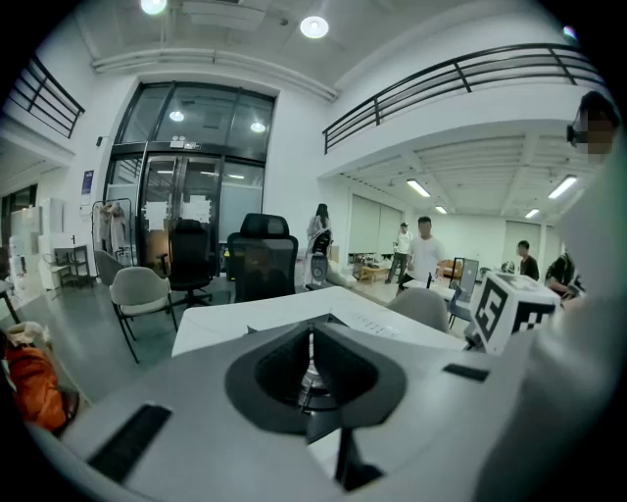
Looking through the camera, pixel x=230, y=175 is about 259 cm away.
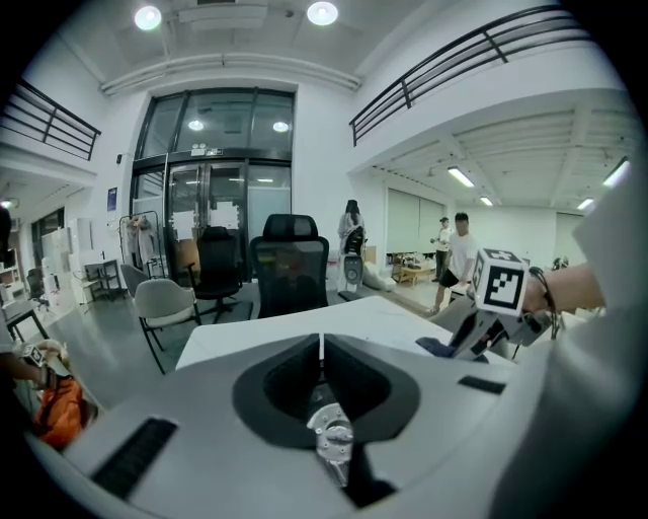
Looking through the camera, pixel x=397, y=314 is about 49 cm away.
